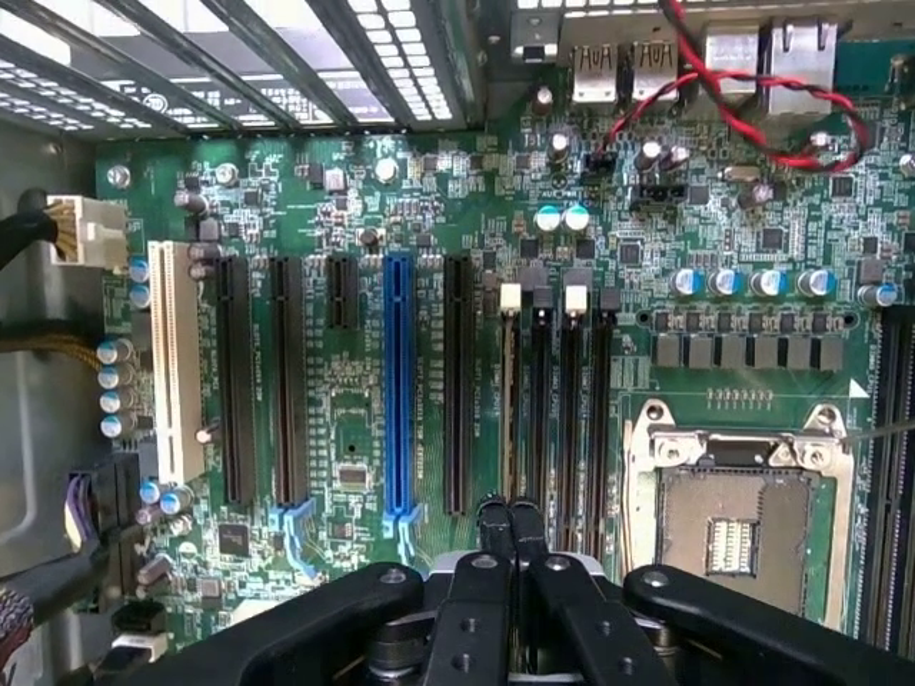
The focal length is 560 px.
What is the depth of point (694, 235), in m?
0.187
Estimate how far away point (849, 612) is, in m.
0.193
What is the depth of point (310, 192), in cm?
19.9
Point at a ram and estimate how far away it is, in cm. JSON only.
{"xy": [511, 415], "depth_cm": 19.4}
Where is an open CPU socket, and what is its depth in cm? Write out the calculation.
Position in the image: (744, 522)
Endpoints: (624, 507), (849, 517)
Span in the image = sqrt((849 - 624)^2 + (517 - 507)^2) = 225 px
Actual span ≈ 7.6 cm
Depth = focal length * actual span / span in the image = 560 * 7.6 / 225 = 18.9 cm
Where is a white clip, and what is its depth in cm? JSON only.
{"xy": [511, 299], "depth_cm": 17.7}
